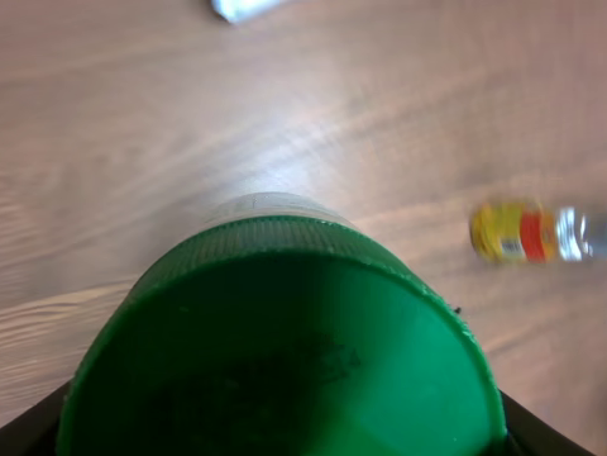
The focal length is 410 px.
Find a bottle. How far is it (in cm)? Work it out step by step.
Pixel: (522, 233)
Edges: (561, 208), (561, 260)
Apparent span = 260 − 208 = 52 px
True span ≈ 4.2 cm
Distance = focal length × true span / apparent span = 410 × 4.2 / 52 = 33.1 cm
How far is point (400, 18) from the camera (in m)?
0.441
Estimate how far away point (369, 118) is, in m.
0.436
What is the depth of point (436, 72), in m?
0.445
